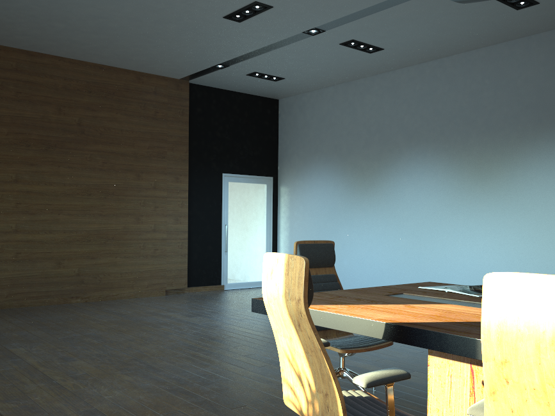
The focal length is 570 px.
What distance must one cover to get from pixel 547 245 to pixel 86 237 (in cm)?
652

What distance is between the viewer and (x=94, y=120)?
880 centimetres

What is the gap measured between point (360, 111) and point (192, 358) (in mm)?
5902

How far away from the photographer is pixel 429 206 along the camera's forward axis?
28.3 feet

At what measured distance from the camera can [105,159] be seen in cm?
891

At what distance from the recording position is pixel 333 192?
10150mm

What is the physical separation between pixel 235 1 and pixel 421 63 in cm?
360

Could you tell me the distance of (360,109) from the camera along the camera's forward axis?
9.73 metres

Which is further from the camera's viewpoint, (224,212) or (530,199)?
(224,212)

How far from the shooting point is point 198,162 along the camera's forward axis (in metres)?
10.1

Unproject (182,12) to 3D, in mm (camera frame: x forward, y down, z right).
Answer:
(6721, -2293, -1114)

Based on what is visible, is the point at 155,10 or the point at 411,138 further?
the point at 411,138

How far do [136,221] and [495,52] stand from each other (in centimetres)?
592

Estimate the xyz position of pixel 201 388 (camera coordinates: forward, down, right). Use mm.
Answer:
(4194, 1358, -567)

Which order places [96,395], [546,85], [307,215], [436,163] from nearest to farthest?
1. [96,395]
2. [546,85]
3. [436,163]
4. [307,215]

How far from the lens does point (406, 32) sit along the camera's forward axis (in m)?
7.43

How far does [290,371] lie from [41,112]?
7.09m

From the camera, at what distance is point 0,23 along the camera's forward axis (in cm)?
707

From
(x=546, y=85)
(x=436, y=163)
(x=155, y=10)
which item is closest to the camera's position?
(x=155, y=10)

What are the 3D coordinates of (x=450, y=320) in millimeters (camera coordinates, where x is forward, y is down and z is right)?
(2674, 532, 815)

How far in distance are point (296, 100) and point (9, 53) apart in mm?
5111

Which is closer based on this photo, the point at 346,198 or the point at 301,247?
the point at 301,247

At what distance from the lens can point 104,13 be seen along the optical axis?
6.74 meters
